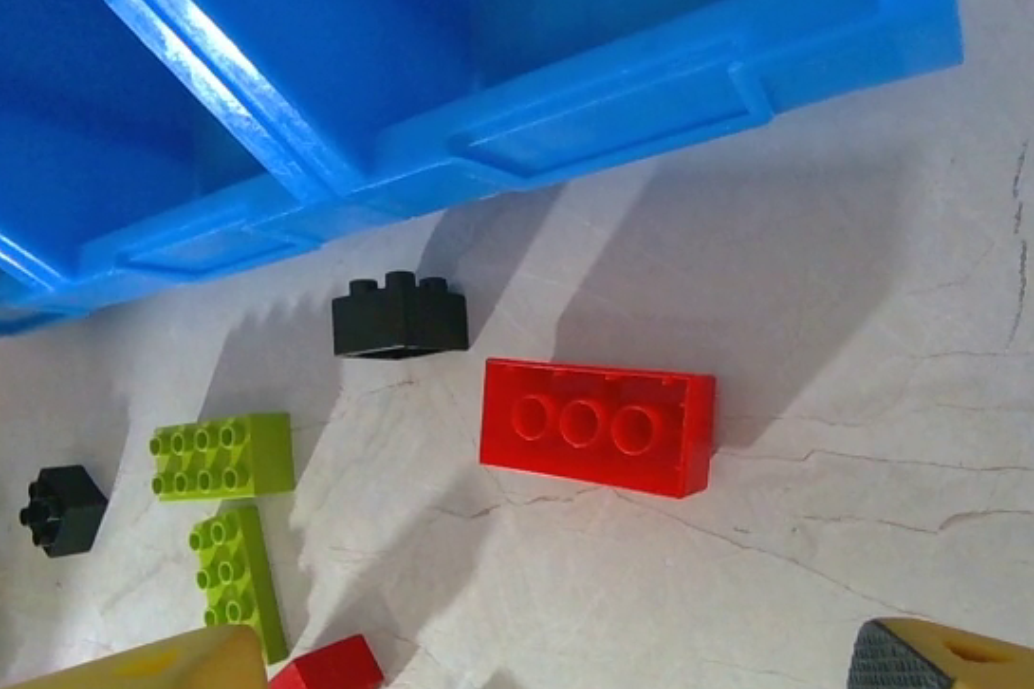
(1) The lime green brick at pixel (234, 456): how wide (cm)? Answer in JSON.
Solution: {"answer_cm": 3.1}
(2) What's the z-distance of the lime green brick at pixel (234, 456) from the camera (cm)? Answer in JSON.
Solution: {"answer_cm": 28.7}
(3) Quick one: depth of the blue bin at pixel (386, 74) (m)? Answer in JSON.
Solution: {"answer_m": 0.212}
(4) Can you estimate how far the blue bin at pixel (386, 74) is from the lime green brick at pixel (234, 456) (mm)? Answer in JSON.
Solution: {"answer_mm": 157}
